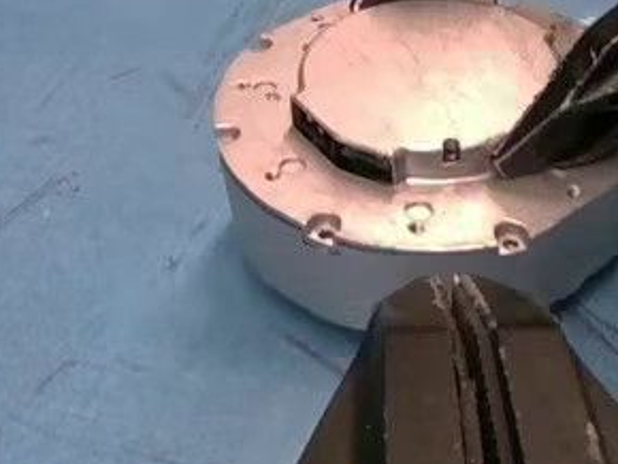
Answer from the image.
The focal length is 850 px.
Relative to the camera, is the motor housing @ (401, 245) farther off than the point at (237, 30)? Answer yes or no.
no
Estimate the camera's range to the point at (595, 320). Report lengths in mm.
173
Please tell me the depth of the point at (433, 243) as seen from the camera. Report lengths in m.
0.156
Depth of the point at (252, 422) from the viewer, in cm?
16.5
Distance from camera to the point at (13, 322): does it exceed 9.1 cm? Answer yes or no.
yes
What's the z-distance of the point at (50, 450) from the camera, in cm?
16.6
